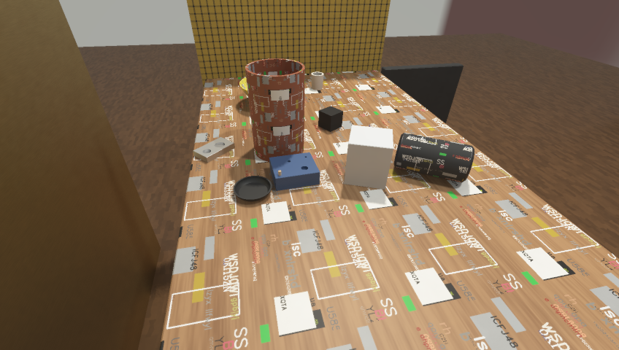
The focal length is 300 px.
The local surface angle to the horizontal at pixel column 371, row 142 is 1°.
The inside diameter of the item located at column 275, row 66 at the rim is 9 cm.
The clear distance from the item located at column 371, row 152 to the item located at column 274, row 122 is 9 cm.
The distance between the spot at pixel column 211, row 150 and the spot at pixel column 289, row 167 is 17 cm.
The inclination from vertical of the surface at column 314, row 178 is 0°.
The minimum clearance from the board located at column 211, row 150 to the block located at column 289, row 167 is 11 cm.
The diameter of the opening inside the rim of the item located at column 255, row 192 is 6 cm.
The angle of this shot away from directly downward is 54°.
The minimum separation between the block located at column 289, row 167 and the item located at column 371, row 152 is 4 cm.
